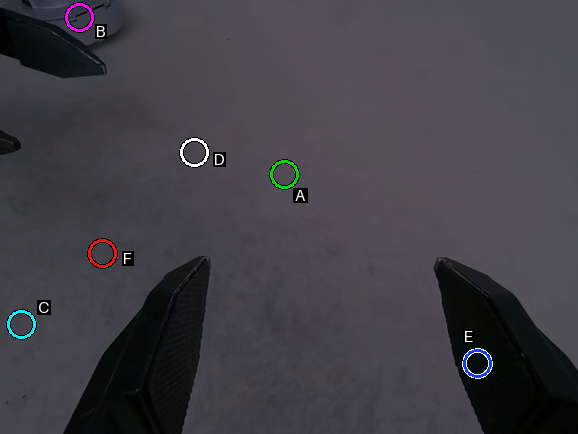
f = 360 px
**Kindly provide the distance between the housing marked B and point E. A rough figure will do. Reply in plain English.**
Around 0.38 meters, point to point.

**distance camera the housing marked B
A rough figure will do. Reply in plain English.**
Roughly 0.31 meters from the viewpoint.

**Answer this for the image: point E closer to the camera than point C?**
Yes

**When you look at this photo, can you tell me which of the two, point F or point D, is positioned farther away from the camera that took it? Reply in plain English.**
Point D is more distant.

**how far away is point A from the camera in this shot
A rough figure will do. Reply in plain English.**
The camera is 0.24 meters from point A.

